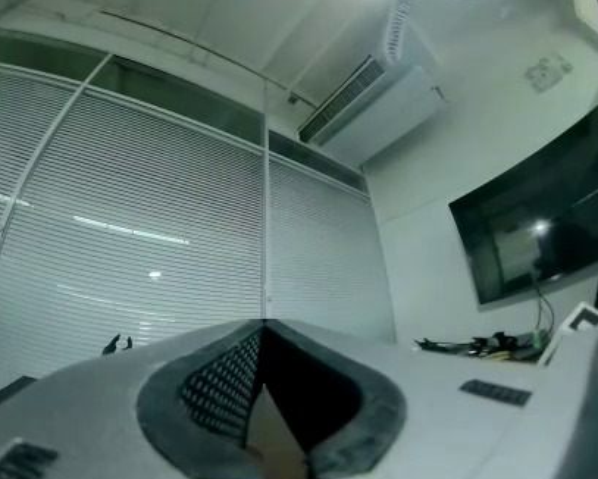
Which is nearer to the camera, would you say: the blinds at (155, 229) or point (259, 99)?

blinds at (155, 229)

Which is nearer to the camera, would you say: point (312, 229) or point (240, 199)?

point (240, 199)

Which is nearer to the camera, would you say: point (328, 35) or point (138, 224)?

point (138, 224)

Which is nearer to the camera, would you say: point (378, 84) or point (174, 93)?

point (174, 93)

